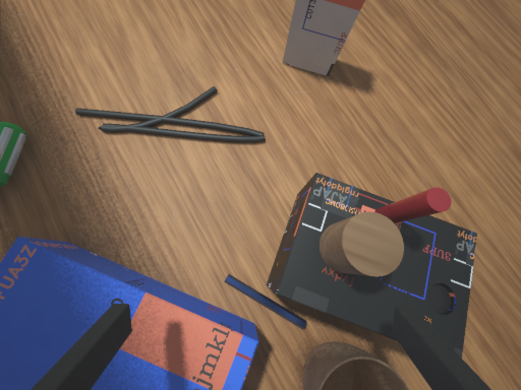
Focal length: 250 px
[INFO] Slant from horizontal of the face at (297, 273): 0 degrees
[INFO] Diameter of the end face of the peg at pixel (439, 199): 1.1 centimetres
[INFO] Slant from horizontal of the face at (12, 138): 68 degrees
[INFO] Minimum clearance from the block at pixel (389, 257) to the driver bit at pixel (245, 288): 0.6 centimetres
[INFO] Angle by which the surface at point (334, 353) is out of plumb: 3 degrees
